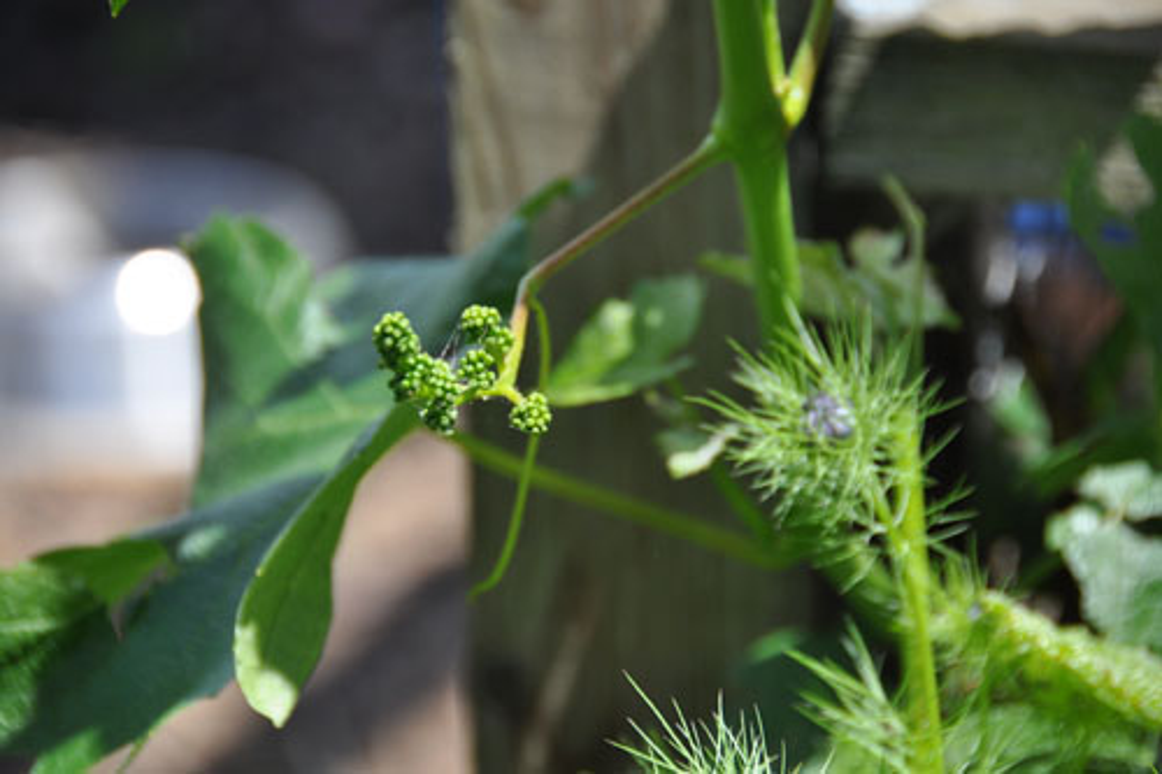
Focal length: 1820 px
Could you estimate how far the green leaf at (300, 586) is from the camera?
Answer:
30.4 centimetres or so.
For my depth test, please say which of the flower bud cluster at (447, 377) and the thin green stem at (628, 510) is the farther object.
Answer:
The thin green stem is farther.
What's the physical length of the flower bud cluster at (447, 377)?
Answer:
Best guess, 2.7 centimetres.
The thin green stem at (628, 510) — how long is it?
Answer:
Around 7.5 centimetres long.
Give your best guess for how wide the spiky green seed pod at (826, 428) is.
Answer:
Probably around 3.7 centimetres.
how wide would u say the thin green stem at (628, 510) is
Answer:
Probably around 0.4 centimetres.
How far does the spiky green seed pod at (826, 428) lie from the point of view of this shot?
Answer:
That's 31.4 centimetres.
